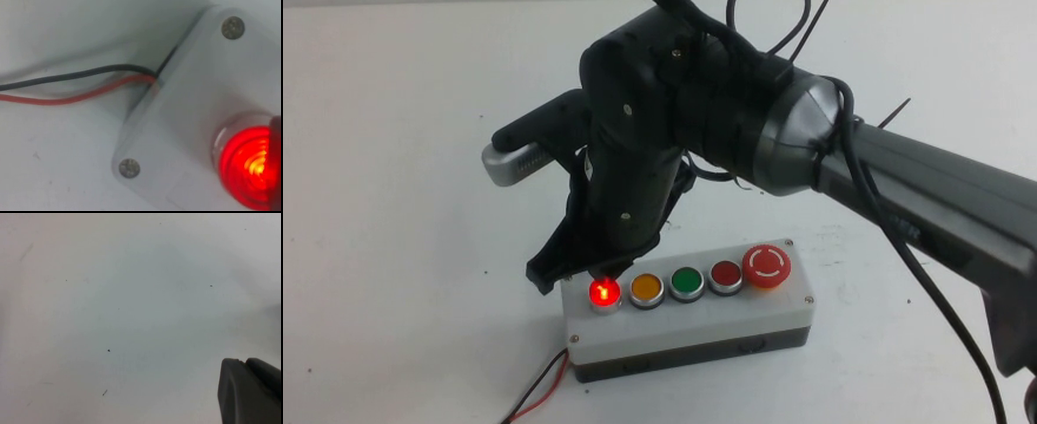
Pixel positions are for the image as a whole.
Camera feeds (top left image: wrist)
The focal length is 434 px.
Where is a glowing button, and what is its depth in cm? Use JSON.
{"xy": [244, 167], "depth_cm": 13.2}
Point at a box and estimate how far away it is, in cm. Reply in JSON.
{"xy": [190, 99], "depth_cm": 14.2}
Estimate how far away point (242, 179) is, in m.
0.133
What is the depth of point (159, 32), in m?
0.208
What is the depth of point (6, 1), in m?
0.212
